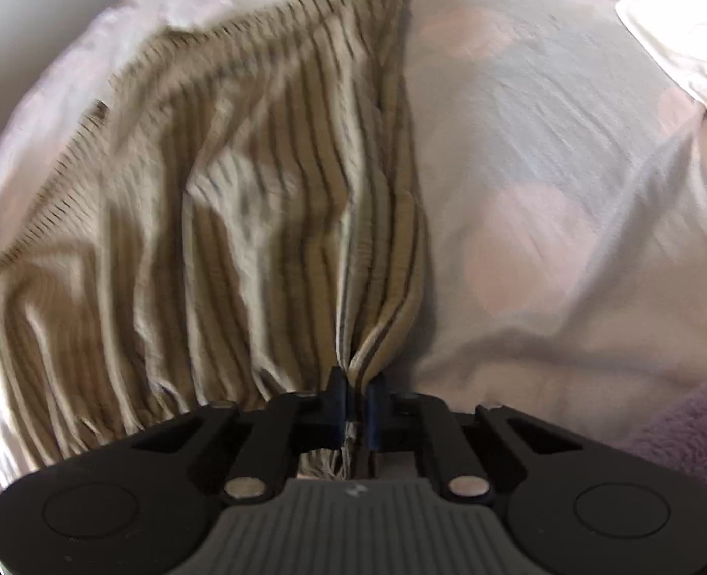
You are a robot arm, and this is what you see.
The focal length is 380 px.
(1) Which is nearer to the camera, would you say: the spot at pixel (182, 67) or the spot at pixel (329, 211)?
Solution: the spot at pixel (329, 211)
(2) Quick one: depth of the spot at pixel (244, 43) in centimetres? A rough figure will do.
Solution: around 27 cm
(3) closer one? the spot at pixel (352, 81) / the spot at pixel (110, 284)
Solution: the spot at pixel (352, 81)
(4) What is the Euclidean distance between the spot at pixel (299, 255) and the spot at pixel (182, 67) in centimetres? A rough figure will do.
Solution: around 26 cm
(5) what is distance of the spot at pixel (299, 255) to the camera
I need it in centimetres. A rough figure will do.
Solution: around 17 cm
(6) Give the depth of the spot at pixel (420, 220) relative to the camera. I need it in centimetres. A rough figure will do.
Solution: around 16 cm
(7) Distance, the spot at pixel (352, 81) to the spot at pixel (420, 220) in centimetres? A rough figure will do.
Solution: around 8 cm
